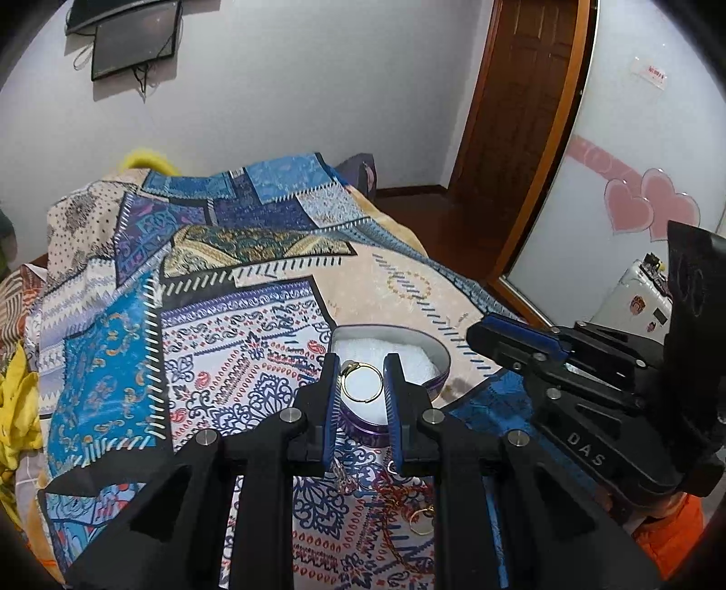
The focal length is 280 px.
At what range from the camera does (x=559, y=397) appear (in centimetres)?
8.7

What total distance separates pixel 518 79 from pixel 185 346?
2.065 metres

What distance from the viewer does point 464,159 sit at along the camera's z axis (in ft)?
5.982

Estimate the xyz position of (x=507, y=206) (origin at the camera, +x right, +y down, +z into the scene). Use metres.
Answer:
(0.967, -0.576, 1.634)

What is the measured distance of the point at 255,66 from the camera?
34.67 inches

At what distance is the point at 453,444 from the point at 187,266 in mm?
298

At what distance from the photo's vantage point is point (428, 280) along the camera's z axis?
339 millimetres

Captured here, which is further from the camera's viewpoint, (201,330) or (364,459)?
(201,330)

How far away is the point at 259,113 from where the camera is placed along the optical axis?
106.4 cm

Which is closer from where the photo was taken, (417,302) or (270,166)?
(417,302)

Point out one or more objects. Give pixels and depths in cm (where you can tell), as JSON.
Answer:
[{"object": "yellow cloth", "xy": [16, 408]}, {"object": "gold ring", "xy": [361, 383]}, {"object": "patchwork bedspread", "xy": [227, 281], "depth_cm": 26.5}, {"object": "purple heart-shaped tin", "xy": [441, 366], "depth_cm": 20.8}, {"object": "door", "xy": [512, 113], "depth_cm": 133.8}]

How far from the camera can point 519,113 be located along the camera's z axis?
1301 mm

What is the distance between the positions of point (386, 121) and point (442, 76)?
551mm

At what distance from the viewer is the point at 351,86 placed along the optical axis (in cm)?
120.3

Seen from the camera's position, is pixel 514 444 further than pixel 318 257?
No

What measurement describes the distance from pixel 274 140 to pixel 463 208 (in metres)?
1.449

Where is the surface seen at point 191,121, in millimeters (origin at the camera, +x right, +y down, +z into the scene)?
(-770, -767, 899)

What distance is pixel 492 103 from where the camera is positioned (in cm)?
143.5
